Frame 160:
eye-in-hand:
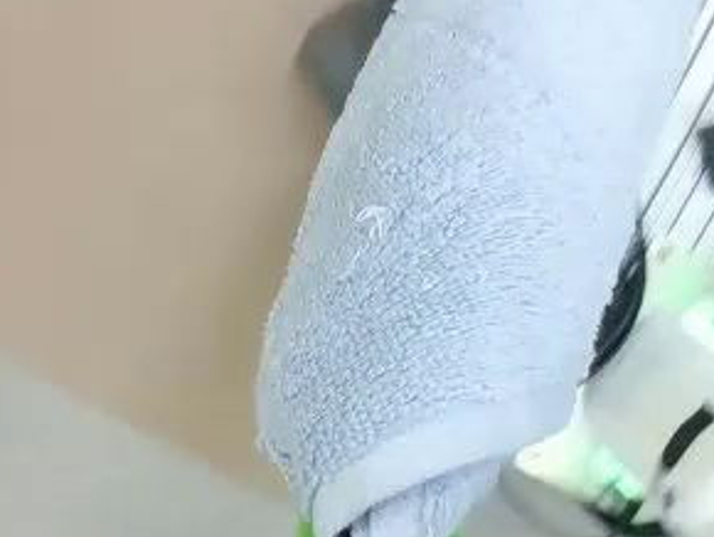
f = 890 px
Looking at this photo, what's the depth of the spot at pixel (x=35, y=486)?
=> 154.0 centimeters
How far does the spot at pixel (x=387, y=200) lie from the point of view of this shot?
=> 14.4 centimeters
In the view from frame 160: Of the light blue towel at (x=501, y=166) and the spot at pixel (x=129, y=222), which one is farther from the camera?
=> the spot at pixel (x=129, y=222)
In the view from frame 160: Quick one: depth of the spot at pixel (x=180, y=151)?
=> 59.0 centimeters
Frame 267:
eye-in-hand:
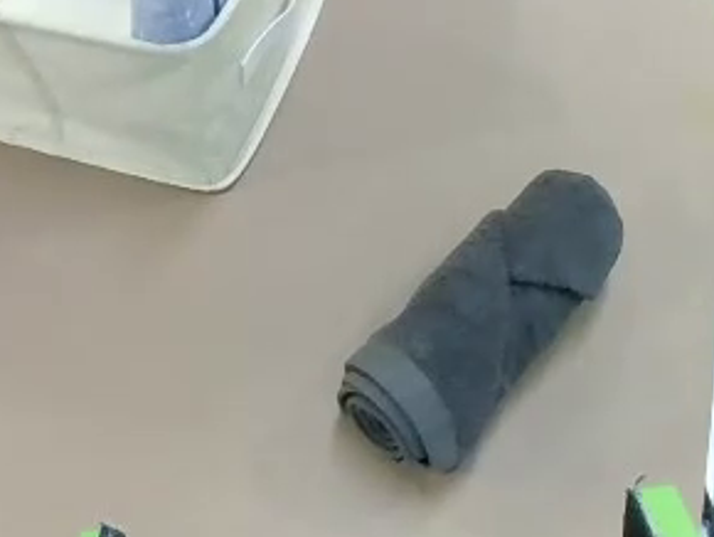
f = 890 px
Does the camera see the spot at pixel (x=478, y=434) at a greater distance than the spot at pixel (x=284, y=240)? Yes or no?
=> no
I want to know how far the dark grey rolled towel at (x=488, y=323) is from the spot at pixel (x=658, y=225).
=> 20.0 centimeters
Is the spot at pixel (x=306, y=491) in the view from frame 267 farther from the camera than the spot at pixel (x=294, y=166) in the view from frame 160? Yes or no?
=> no
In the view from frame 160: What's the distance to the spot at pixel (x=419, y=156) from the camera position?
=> 14.6 centimeters
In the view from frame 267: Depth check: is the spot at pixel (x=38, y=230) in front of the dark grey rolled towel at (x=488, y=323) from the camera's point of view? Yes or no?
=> no
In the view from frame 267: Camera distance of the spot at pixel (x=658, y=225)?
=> 60.6 centimeters
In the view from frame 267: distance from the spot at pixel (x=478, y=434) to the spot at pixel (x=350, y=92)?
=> 28.7 centimeters
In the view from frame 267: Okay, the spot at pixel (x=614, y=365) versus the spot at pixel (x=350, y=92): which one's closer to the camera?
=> the spot at pixel (x=614, y=365)
